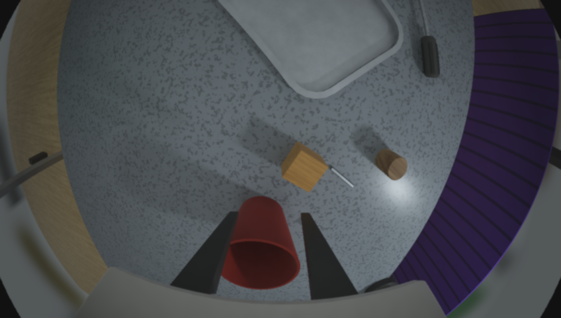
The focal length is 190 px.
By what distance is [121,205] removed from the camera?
0.822 feet

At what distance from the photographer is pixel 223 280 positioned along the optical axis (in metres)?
0.32

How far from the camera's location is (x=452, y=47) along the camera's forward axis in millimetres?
169

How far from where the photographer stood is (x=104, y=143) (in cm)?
21.0

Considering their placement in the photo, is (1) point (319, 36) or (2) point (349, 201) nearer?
(1) point (319, 36)

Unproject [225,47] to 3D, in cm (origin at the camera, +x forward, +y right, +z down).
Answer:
(17.9, -6.1, -12.4)

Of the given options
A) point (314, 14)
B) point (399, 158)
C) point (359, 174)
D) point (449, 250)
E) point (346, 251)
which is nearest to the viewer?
point (314, 14)

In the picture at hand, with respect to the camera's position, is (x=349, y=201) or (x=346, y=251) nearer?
(x=349, y=201)

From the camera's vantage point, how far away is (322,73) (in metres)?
0.19

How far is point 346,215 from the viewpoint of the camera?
260 mm

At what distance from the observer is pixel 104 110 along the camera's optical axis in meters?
0.19

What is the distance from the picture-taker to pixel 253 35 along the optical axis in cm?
16.5

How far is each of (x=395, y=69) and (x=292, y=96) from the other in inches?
5.49

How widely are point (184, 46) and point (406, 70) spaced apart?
277 mm

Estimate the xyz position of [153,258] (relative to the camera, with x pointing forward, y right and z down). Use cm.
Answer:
(29.7, -26.8, 20.8)

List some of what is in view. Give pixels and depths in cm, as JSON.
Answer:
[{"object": "tray", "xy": [319, 38], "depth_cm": 17.6}, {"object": "cube", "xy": [303, 167], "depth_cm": 19.3}, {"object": "cylinder", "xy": [391, 163], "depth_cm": 19.5}, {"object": "screwdriver", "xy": [429, 50], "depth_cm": 15.9}, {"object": "cup", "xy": [261, 256], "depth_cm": 22.2}]

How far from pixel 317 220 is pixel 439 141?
0.761ft

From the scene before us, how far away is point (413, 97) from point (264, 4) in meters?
0.22
